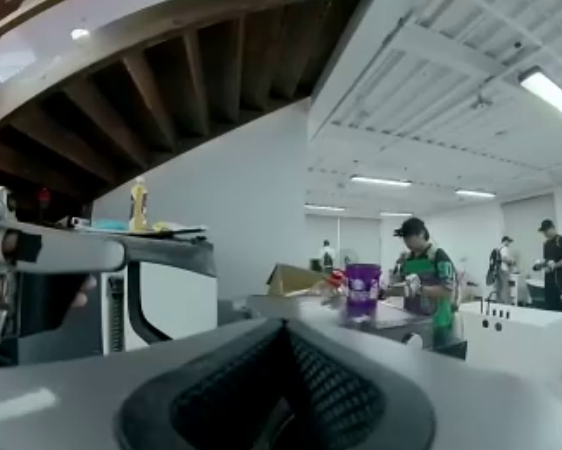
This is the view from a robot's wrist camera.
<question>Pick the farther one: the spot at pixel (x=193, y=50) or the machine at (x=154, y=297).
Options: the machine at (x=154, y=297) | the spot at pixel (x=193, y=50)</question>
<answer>the spot at pixel (x=193, y=50)</answer>
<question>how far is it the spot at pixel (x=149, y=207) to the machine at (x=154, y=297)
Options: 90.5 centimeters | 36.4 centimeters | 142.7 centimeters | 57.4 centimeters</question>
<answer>142.7 centimeters</answer>
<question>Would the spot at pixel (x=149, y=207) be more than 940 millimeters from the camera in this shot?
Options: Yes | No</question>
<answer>Yes</answer>
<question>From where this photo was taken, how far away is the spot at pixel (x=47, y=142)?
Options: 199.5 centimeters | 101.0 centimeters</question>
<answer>101.0 centimeters</answer>
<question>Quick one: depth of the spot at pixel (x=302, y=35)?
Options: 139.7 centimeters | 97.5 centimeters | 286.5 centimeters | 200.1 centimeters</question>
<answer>139.7 centimeters</answer>
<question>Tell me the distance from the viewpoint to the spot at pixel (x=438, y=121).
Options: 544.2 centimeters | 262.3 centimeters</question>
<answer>262.3 centimeters</answer>
